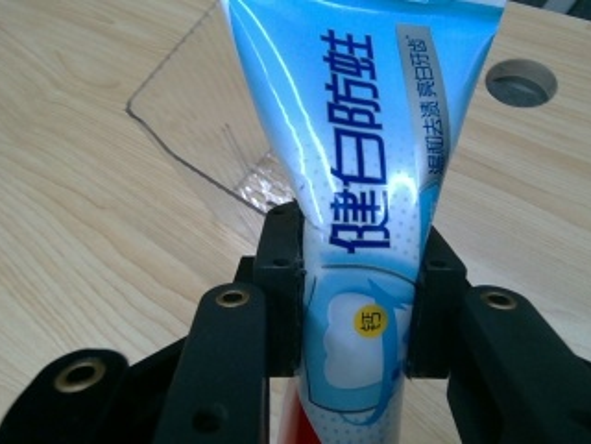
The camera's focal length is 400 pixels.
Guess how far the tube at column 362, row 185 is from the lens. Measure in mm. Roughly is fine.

76 mm

